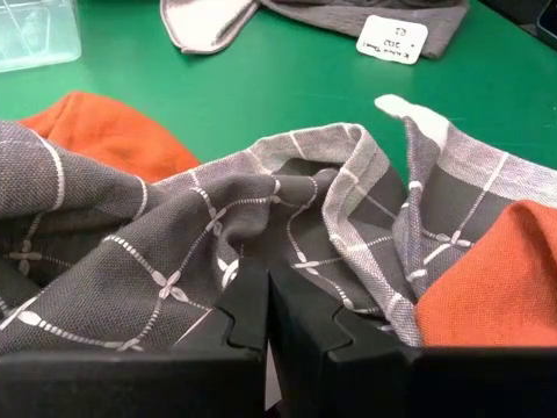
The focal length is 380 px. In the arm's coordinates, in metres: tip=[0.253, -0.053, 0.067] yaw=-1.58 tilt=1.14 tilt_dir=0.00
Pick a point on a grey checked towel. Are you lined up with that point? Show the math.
Grey checked towel: pixel (201, 267)
Where the gripper would land if lowered vertically: (256, 371)
Offset right in the image ≈ -0.020 m
Offset up in the image ≈ 0.018 m
Image right, in the arm's axes = (cos(yaw), sin(yaw)) = (cos(-1.58), sin(-1.58)) = (-0.009, -1.000)
Image up, in the arm's axes = (-sin(yaw), cos(yaw)) = (1.000, -0.009)
Move = offset right × image right + offset up × image up = -0.020 × (-0.009, -1.000) + 0.018 × (1.000, -0.009) = (0.018, 0.020) m
Target = tip + move = (0.253, -0.053) + (0.018, 0.020) = (0.271, -0.033) m
Length of the move = √(0.018² + 0.020²) = 0.027 m
Lined up (within 0.02 m)? 0.027 ≥ 0.02, so no
